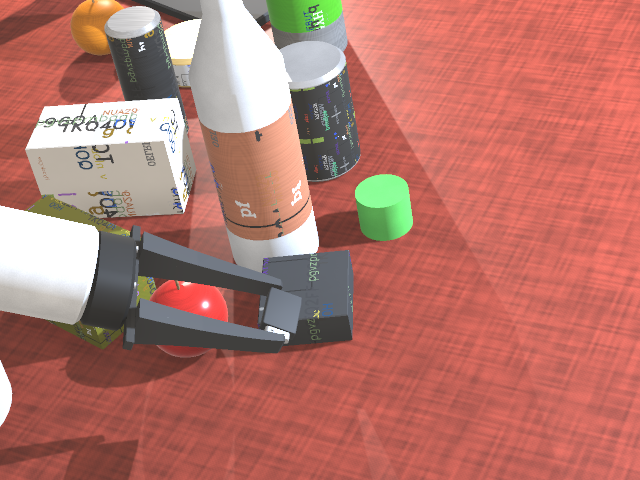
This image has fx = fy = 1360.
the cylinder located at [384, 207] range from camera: 4 feet
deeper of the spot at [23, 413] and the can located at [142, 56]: the can located at [142, 56]
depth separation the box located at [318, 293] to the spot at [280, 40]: 1 foot
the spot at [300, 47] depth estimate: 4 feet
